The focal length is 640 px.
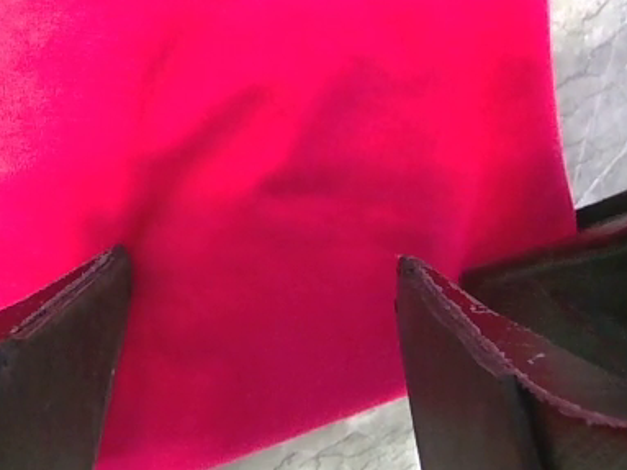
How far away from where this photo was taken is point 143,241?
152 millimetres

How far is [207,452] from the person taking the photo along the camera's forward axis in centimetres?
16.4

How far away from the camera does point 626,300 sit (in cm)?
13.3

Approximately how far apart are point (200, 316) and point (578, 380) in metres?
0.097

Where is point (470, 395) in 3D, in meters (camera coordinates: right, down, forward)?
(0.022, 0.022, 0.093)

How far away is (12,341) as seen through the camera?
91 millimetres

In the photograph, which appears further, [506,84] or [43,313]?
[506,84]

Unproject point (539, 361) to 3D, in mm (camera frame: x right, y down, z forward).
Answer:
(31, 17, 89)

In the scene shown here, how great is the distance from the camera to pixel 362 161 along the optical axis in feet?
0.534

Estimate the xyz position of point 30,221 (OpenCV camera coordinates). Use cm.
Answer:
(-6.4, -0.3, 14.3)

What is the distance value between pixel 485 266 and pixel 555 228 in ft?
0.096

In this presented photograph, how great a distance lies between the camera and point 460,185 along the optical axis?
0.567 feet

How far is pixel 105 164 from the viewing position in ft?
0.475

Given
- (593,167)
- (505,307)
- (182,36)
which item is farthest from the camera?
(593,167)

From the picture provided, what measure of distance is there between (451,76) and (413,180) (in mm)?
29

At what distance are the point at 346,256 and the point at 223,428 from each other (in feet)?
0.176

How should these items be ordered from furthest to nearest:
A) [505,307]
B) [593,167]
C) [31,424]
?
[593,167] → [505,307] → [31,424]

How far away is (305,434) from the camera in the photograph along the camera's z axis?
18.9 centimetres

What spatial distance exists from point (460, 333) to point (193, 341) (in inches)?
3.12

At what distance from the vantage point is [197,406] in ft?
0.529

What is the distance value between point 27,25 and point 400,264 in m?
0.102

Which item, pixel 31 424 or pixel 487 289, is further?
pixel 487 289
